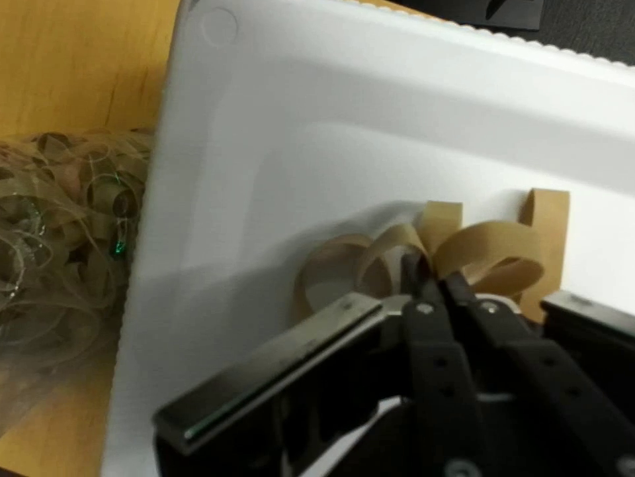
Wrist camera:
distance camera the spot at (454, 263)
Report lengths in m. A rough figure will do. 0.15 metres.
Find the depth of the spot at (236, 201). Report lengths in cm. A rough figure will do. 20 centimetres.
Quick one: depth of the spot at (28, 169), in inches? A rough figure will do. 9 inches.
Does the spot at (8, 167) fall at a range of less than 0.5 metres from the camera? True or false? True.
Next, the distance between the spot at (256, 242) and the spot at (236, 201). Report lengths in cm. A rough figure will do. 2 centimetres.
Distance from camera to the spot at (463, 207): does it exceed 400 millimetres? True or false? False.
